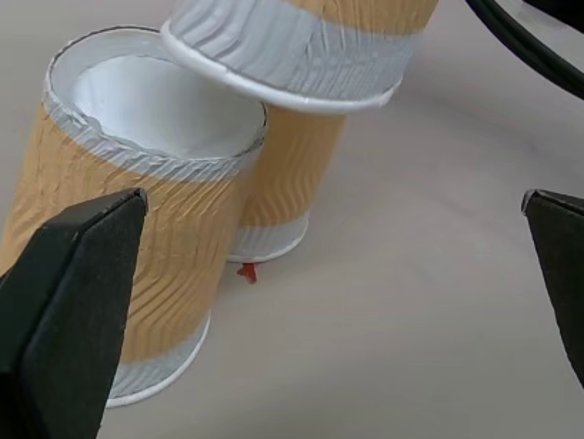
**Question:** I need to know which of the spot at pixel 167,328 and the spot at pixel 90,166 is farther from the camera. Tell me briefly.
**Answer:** The farther one is the spot at pixel 167,328.

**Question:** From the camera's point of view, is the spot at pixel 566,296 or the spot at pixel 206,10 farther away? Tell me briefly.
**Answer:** The spot at pixel 206,10 is further away.

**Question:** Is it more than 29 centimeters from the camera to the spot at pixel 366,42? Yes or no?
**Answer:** no

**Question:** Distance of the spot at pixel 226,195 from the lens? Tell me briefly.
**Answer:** Around 14.4 centimeters.

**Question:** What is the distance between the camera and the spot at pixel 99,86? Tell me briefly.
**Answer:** The depth is 12.8 centimeters.

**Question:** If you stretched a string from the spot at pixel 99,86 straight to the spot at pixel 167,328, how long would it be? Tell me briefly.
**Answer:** About 7.1 centimeters.

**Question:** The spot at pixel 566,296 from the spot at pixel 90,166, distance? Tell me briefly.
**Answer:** They're about 9.9 centimeters apart.

